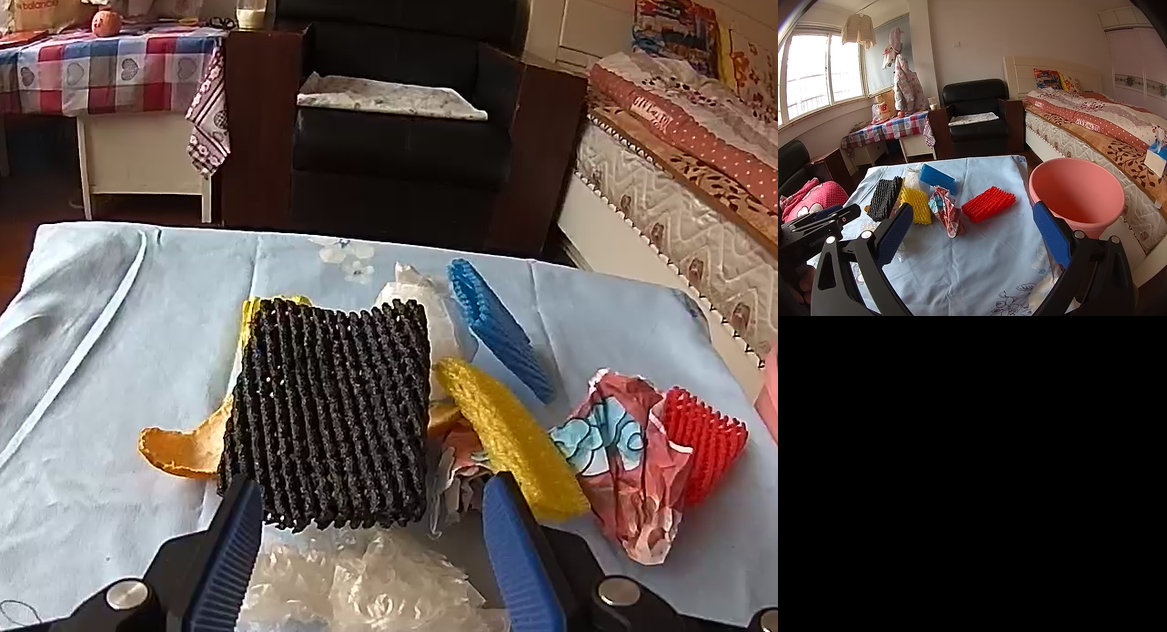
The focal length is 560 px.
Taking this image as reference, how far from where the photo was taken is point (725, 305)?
0.887m

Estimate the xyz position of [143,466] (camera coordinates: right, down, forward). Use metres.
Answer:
(-0.120, 0.072, 0.248)

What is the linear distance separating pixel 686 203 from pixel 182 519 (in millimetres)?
1084

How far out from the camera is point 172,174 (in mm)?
1432

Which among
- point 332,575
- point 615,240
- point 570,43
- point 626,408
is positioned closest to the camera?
point 332,575

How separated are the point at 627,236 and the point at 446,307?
1085mm

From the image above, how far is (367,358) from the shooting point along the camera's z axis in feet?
0.756

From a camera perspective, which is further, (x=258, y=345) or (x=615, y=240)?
(x=615, y=240)

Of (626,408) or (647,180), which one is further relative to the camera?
(647,180)

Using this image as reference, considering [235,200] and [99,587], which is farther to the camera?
[235,200]

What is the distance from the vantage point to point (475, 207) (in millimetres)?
1491

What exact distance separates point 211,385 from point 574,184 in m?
1.399

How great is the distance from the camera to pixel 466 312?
28.9 cm

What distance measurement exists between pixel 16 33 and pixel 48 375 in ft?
5.501

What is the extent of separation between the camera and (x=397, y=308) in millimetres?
246

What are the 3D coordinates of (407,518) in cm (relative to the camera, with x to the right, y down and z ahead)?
(0.7, 7.2, 19.2)

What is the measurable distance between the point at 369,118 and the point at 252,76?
0.305 m

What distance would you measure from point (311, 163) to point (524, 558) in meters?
1.354

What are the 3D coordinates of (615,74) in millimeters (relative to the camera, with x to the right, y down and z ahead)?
(655, -703, 1429)

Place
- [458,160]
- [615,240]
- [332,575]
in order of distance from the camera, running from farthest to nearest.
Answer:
[458,160], [615,240], [332,575]

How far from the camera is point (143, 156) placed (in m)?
1.391

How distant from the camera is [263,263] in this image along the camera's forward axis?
399 mm

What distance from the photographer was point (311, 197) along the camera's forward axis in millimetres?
1427
